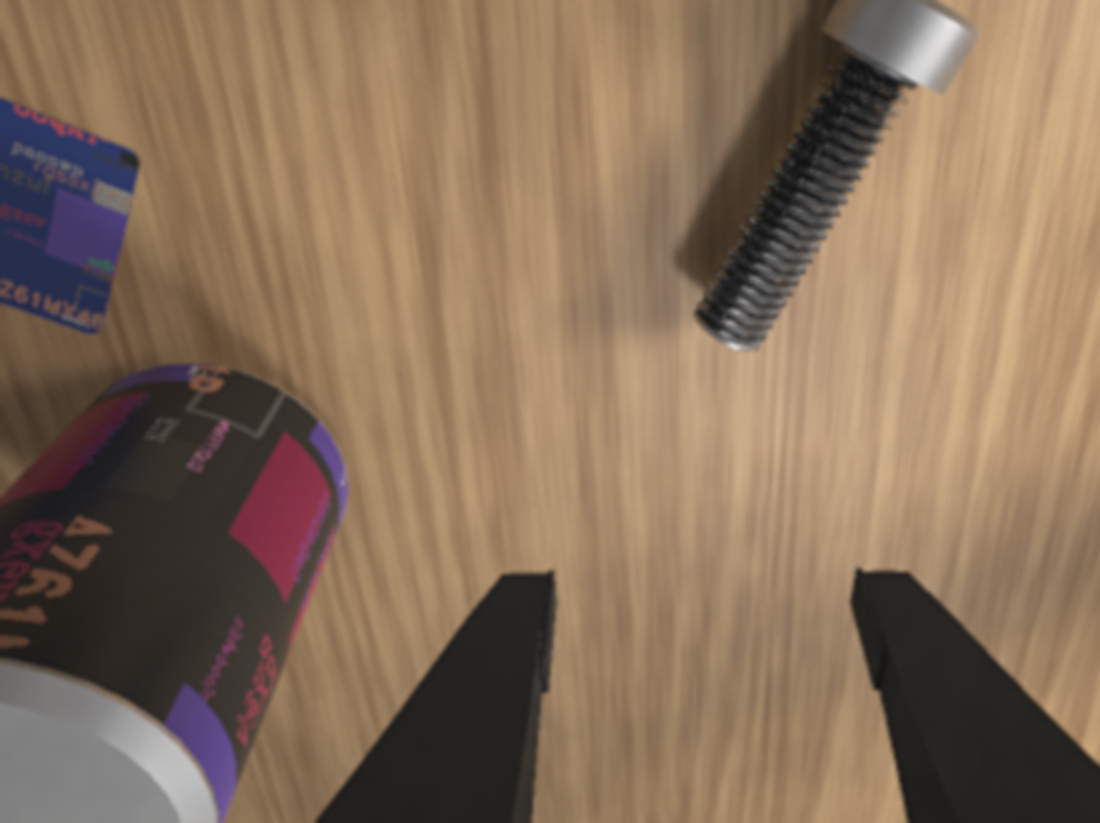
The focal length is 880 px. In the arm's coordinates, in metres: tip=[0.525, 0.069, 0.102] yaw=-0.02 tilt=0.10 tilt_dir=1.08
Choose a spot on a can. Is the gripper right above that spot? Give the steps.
Can: at (158, 594)
Spot straight below the gripper: (652, 272)
Error right in the image ≈ -0.099 m
Error up in the image ≈ -0.031 m
Image right, in the arm's axes = (cos(yaw), sin(yaw)) = (cos(-0.02), sin(-0.02)) = (1.000, -0.020)
Image up, in the arm's axes = (-sin(yaw), cos(yaw)) = (0.020, 1.000)
Move = error right × image right + error up × image up = -0.099 × (1.000, -0.020) + (-0.031) × (0.020, 1.000) = (-0.100, -0.029) m
Goal = tip + move = (0.525, 0.069) + (-0.100, -0.029) = (0.425, 0.040) m
Length of the move = √((-0.100)² + (-0.029)²) = 0.104 m
Lined up (within 0.02 m)? 0.104 ≥ 0.02, so no
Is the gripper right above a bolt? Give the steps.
Bolt: at (834, 145)
Spot straight below the gripper: (652, 272)
Error right in the image ≈ 0.040 m
Error up in the image ≈ 0.038 m
Image right, in the arm's axes = (cos(yaw), sin(yaw)) = (cos(-0.02), sin(-0.02)) = (1.000, -0.020)
Image up, in the arm's axes = (-sin(yaw), cos(yaw)) = (0.020, 1.000)
Move = error right × image right + error up × image up = 0.040 × (1.000, -0.020) + 0.038 × (0.020, 1.000) = (0.041, 0.037) m
Goal = tip + move = (0.525, 0.069) + (0.041, 0.037) = (0.566, 0.106) m
Length of the move = √(0.041² + 0.037²) = 0.055 m
Lined up (within 0.02 m)? 0.055 ≥ 0.02, so no
